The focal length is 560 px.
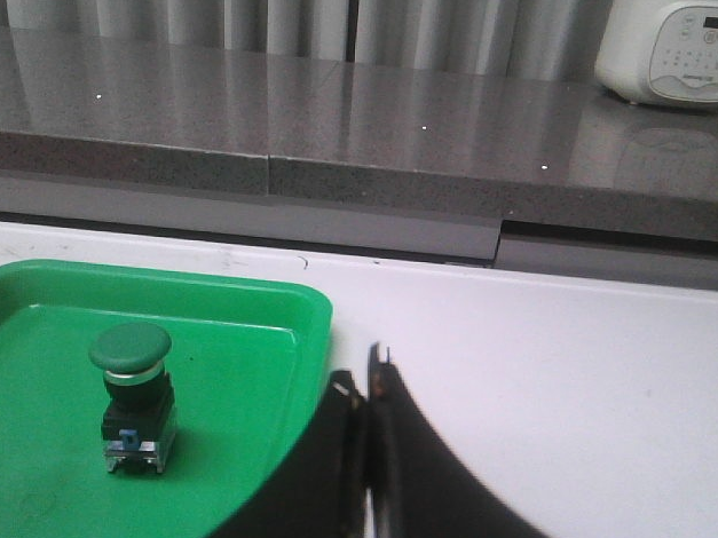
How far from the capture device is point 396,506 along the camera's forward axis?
69mm

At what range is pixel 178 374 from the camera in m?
0.384

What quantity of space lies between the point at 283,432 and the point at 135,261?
0.892ft

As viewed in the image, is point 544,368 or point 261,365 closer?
point 261,365

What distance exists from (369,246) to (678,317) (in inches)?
11.48

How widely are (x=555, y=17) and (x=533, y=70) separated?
3.92 inches

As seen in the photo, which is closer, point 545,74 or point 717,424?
point 717,424

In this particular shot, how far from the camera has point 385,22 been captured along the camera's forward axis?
1.064 m

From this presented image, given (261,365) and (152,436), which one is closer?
(152,436)

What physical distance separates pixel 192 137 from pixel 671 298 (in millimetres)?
487

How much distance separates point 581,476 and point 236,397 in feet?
0.712

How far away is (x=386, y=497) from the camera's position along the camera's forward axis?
74 mm

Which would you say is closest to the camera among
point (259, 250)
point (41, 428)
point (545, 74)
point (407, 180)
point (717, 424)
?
point (41, 428)

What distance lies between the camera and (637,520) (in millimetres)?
317

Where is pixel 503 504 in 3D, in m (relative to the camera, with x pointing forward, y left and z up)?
(0.070, -0.018, -0.029)

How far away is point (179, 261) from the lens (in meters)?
0.526

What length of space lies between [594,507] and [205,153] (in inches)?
16.23

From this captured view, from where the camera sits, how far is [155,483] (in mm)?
307

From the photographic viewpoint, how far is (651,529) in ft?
1.024

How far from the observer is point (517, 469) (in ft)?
1.121

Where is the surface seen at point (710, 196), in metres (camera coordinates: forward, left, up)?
(0.526, -0.325, 0.067)

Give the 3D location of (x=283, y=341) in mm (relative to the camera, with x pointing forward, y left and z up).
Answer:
(429, 57, -55)

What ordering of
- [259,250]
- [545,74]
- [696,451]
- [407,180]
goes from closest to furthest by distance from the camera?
[696,451], [407,180], [259,250], [545,74]
